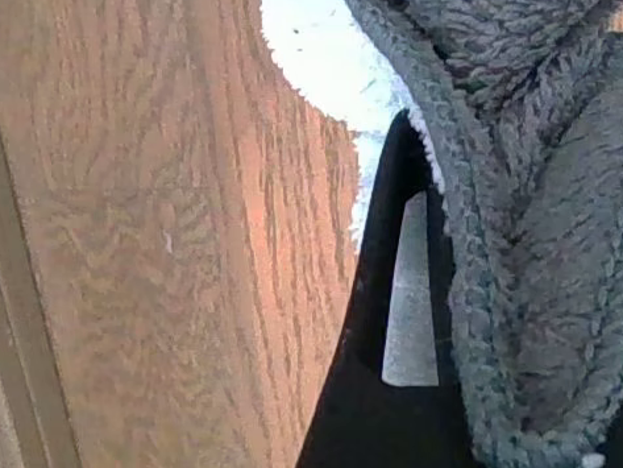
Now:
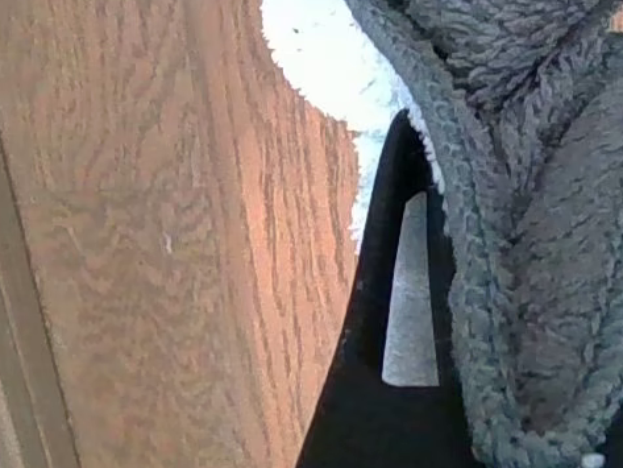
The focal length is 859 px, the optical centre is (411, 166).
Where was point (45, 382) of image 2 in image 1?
[45, 382]
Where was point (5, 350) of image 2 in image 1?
[6, 349]
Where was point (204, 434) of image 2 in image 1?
[205, 433]
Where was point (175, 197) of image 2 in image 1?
[176, 196]
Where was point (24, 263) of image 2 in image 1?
[24, 262]
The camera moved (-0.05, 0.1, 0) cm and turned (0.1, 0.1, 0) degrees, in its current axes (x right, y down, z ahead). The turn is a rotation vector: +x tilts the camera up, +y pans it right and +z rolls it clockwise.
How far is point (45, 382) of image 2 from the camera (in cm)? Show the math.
Same point in image 1: (45, 382)
Lens distortion: small
Without the rotation = (45, 382) rotated by (-0.1, -0.1, 0) degrees = (43, 384)
Disparity in x = 43 − 45 = -2 px, too small to triangulate
Depth by eye ≈ 56.1 cm
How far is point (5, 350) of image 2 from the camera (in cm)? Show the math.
Same point in image 1: (6, 349)
Lens distortion: small
Without the rotation = (6, 349) rotated by (-0.1, -0.1, 0) degrees = (4, 351)
Disparity in x = 4 − 5 = -1 px, too small to triangulate
Depth by eye ≈ 51.7 cm
